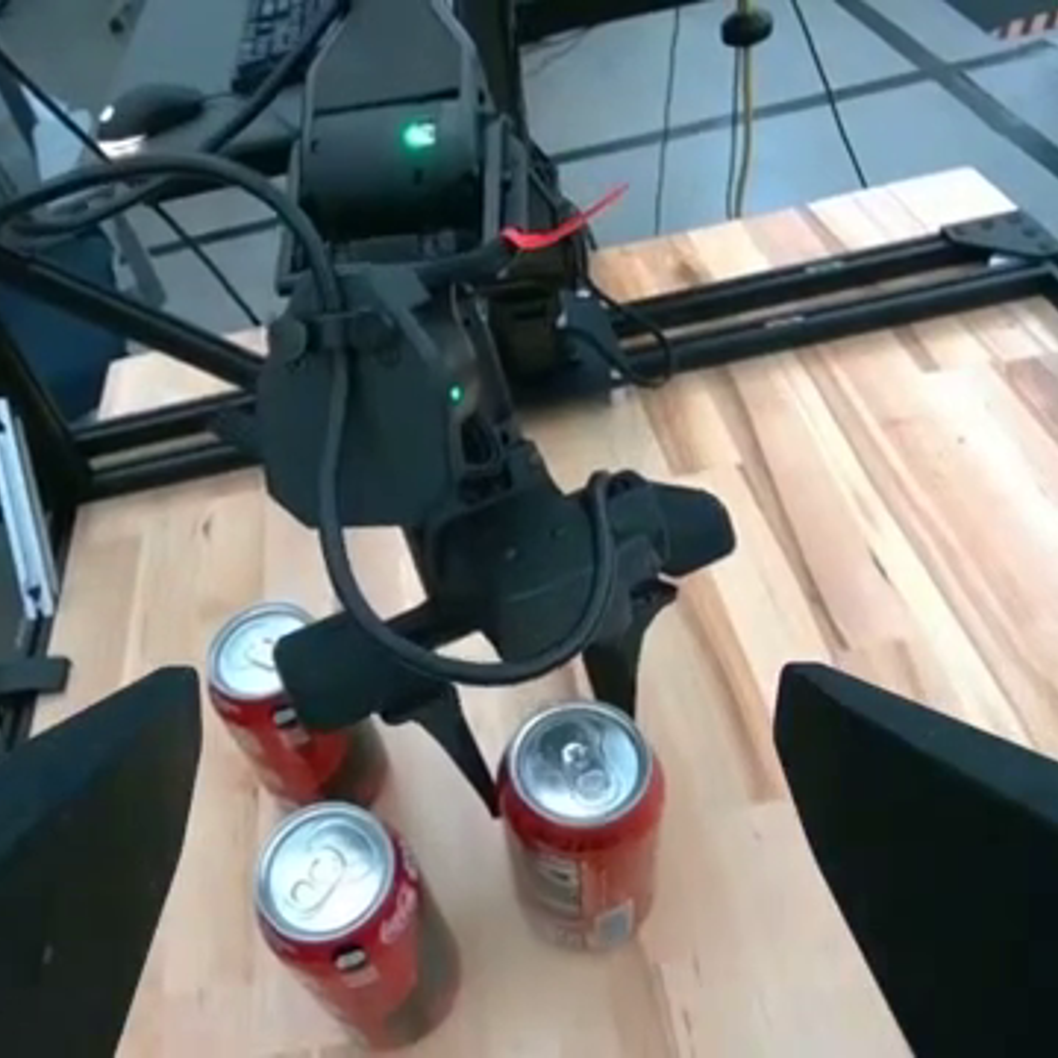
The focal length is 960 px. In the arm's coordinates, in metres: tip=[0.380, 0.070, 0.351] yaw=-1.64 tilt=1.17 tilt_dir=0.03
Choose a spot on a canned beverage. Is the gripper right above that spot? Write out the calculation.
Canned beverage: pixel (577, 780)
Spot straight below the gripper: below the image
Offset right in the image ≈ 0.004 m
Offset up in the image ≈ 0.108 m
Image right, in the arm's axes = (cos(yaw), sin(yaw)) = (cos(-1.64), sin(-1.64)) = (-0.069, -0.998)
Image up, in the arm's axes = (-sin(yaw), cos(yaw)) = (0.998, -0.069)
Move = offset right * image right + offset up * image up = 0.004 * (-0.069, -0.998) + 0.108 * (0.998, -0.069) = (0.108, -0.011) m
New position = tip + move = (0.380, 0.070) + (0.108, -0.011) = (0.488, 0.059) m
Length of the move = sqrt(0.108^2 + (-0.011)^2) = 0.109 m
Lined up (within 0.02 m)? 0.109 >= 0.02, so no
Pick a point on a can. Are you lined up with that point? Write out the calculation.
Can: pixel (354, 930)
Spot straight below the gripper: below the image
Offset right in the image ≈ -0.084 m
Offset up in the image ≈ 0.080 m
Image right, in the arm's axes = (cos(yaw), sin(yaw)) = (cos(-1.64), sin(-1.64)) = (-0.069, -0.998)
Image up, in the arm's axes = (-sin(yaw), cos(yaw)) = (0.998, -0.069)
Move = offset right * image right + offset up * image up = -0.084 * (-0.069, -0.998) + 0.080 * (0.998, -0.069) = (0.086, 0.078) m
New position = tip + move = (0.380, 0.070) + (0.086, 0.078) = (0.466, 0.148) m
Length of the move = sqrt(0.086^2 + 0.078^2) = 0.116 m
Lined up (within 0.02 m)? 0.116 >= 0.02, so no
